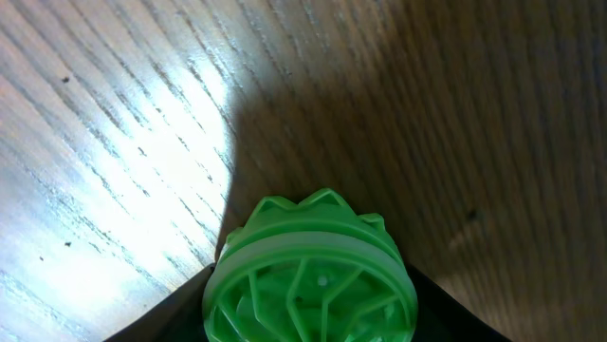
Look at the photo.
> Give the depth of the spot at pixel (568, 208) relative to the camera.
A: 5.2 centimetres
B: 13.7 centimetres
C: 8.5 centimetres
C
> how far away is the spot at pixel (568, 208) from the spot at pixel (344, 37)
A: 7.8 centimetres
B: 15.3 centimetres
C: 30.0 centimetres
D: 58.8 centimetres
A
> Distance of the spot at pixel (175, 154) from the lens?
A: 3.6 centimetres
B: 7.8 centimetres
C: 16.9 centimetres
B
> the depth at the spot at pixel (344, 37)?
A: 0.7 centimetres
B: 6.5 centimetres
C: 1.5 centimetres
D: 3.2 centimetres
B
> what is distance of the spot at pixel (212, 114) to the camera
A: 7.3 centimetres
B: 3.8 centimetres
A
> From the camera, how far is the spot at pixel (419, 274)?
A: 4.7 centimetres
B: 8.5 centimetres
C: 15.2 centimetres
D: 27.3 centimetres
B
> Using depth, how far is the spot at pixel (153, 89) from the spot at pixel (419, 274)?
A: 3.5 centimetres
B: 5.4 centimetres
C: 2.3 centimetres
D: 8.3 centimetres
D
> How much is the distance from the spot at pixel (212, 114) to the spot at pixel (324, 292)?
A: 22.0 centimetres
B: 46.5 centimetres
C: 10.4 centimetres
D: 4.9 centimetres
D
